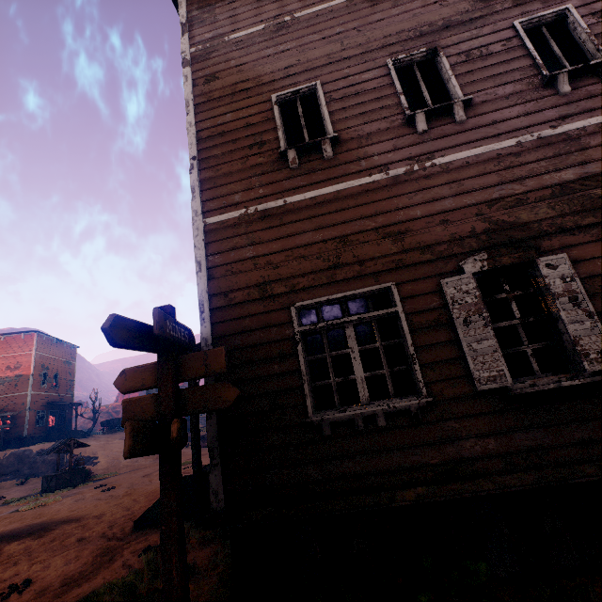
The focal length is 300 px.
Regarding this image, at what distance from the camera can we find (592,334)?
3.37m

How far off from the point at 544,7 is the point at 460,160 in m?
3.16

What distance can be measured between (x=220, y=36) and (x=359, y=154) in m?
4.17

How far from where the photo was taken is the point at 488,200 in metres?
4.06

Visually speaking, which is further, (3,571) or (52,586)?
(3,571)

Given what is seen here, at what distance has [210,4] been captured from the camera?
6.36m

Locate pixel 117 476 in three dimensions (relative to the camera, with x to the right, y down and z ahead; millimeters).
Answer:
(-9613, 9170, 15734)

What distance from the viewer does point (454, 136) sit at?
444 centimetres

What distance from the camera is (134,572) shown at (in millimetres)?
4598

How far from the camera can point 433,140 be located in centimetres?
449

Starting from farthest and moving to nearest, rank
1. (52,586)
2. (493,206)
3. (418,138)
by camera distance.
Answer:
(52,586) > (418,138) > (493,206)

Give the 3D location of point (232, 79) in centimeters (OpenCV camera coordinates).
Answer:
(-126, -410, 557)

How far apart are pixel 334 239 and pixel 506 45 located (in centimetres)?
418

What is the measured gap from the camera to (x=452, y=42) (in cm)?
492

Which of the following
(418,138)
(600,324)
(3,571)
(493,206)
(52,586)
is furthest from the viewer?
(3,571)

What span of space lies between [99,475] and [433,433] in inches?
829

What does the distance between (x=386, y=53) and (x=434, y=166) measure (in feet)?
7.93

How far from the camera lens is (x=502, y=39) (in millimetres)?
4766

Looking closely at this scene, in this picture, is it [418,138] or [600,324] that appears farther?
[418,138]

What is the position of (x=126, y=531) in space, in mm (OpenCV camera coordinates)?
(-3936, 5208, 6789)

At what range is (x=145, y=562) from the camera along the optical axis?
4.39 meters

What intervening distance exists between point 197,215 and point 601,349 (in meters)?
5.53
